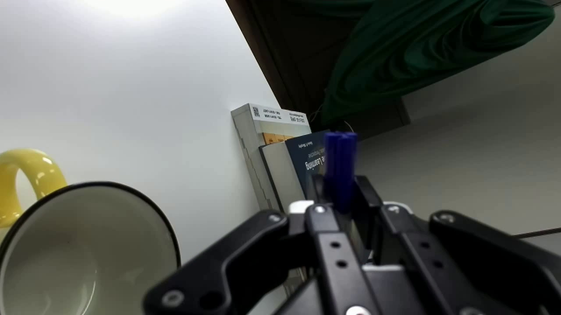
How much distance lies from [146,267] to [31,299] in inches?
2.76

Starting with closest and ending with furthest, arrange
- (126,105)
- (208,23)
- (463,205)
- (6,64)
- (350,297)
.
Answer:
(350,297), (6,64), (126,105), (208,23), (463,205)

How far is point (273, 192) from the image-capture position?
0.455m

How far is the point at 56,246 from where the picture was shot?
0.684 feet

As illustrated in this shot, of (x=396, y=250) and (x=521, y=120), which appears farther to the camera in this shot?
(x=521, y=120)

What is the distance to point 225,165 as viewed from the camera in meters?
0.429

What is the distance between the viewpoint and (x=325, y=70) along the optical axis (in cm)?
279.6

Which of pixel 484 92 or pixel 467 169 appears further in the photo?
pixel 484 92

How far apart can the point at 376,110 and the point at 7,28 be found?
2.881 m

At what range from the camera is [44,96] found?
0.254 meters

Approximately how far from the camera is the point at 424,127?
8.816ft

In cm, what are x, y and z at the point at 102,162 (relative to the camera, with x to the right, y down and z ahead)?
(-15.6, 0.3, 27.9)

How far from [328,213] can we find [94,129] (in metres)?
0.247

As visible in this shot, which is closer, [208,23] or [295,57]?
[208,23]

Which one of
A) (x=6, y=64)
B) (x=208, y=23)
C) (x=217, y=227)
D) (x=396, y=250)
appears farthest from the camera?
(x=208, y=23)

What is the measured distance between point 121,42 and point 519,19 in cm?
217.5

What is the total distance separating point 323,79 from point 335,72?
638 mm

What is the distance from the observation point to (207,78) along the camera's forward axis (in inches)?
17.97

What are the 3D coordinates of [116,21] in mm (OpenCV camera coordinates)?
(-177, -147, 344)

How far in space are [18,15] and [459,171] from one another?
2398 millimetres

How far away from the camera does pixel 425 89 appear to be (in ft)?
9.188

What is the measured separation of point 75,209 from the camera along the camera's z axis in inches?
7.49

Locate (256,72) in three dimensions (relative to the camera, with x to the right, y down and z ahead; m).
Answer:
(-0.048, -0.160, 0.596)
